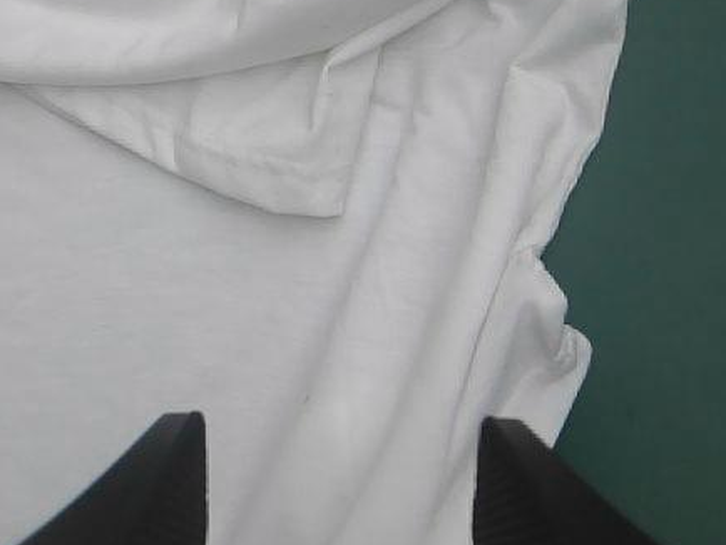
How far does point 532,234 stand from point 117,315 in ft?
0.582

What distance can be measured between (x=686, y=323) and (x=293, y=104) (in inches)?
6.84

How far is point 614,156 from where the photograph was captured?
1.075 ft

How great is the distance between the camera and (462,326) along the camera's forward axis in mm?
325

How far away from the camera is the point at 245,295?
34.0 centimetres

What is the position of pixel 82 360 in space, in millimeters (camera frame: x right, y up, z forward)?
(-121, -38, 356)

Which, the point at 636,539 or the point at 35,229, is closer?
the point at 636,539

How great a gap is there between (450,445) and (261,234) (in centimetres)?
11.4

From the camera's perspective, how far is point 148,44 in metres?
0.350

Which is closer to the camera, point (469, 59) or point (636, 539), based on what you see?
point (636, 539)

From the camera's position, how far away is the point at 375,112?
34.3 cm

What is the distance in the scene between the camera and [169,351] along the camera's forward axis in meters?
0.347

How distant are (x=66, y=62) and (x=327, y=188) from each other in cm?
13.0

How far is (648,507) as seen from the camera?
316mm

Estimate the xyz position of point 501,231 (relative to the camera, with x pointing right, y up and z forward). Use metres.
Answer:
(0.054, 0.016, 0.325)

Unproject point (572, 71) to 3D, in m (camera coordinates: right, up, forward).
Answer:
(0.083, 0.080, 0.332)

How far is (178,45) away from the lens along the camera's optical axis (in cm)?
34.6

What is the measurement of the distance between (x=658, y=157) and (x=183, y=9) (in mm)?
204

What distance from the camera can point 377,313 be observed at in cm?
33.1

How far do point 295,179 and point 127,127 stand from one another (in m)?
0.083

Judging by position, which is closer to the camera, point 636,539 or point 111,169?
point 636,539
